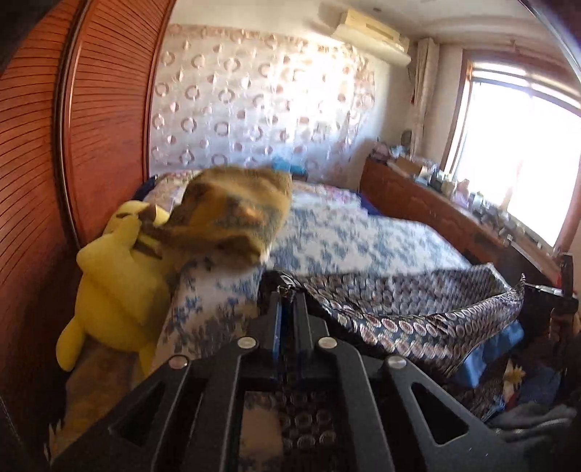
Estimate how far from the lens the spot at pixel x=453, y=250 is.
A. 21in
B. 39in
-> A
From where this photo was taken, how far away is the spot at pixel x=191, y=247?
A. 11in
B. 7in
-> A
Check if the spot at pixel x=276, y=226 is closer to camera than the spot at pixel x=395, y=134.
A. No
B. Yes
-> B
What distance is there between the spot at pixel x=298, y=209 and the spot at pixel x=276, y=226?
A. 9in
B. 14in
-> A
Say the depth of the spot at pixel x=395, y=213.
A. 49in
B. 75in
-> B
